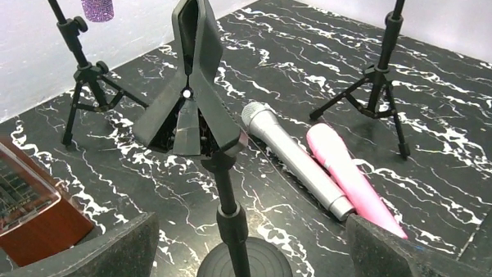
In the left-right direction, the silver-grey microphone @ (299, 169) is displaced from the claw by 6.0 cm to the right.
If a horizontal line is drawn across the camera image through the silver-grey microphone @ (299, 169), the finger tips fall below it.
